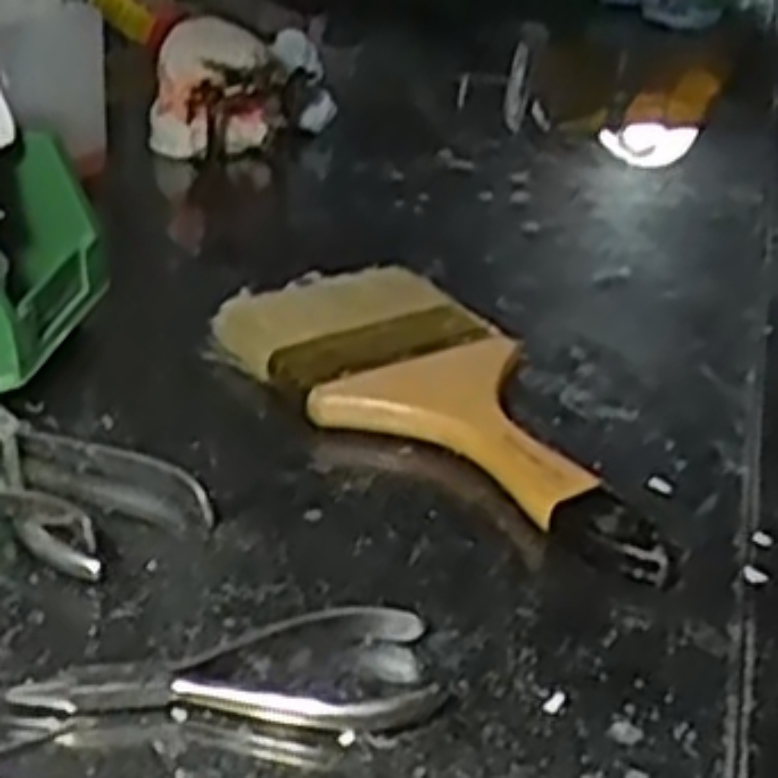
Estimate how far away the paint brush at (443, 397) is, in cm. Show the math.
Edges: (209, 326), (668, 551)
Real size across the line of sight ≈ 20.2 cm
Size in pixels = sqrt((668 - 209)^2 + (551 - 326)^2) = 511 px
Focal length ≈ 1380 px
Depth = focal length * real size / size in pixels = 1380 * 20.2 / 511 = 54.6 cm
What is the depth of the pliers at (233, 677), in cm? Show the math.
Edges: (3, 693), (447, 690)
Real size across the line of sight ≈ 13.4 cm
Size in pixels = sqrt((447 - 3)^2 + (693 - 690)^2) = 444 px
Depth = focal length * real size / size in pixels = 1380 * 13.4 / 444 = 41.6 cm
